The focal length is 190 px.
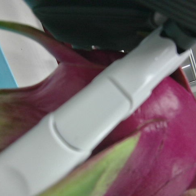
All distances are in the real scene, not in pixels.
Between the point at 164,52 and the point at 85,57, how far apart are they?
43mm

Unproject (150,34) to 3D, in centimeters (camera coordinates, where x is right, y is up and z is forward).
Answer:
(2.3, 2.7, 8.0)

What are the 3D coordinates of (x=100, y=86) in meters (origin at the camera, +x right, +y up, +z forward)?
(0.001, 0.004, 0.065)

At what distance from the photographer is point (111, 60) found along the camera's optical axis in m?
0.098

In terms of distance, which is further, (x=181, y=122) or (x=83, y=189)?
(x=181, y=122)

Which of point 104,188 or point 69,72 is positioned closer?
point 104,188

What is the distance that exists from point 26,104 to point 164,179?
0.232ft

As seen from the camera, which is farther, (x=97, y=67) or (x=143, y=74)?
(x=97, y=67)

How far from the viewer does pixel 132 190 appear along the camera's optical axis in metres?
0.078

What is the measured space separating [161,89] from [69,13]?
5.3cm

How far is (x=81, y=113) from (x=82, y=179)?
0.023 m

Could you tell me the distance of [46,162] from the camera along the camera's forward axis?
0.055 meters

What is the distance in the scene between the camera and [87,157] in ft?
0.227

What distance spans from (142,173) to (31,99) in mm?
60

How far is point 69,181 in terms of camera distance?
0.205 ft

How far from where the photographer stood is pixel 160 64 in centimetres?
7.0

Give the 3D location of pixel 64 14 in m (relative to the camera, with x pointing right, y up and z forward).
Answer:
(-0.015, 0.038, 0.086)

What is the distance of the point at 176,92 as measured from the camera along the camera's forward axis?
8.7cm

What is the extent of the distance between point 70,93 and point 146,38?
1.65 inches

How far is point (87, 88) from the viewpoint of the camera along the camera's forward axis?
68 mm

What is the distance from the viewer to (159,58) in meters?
0.070
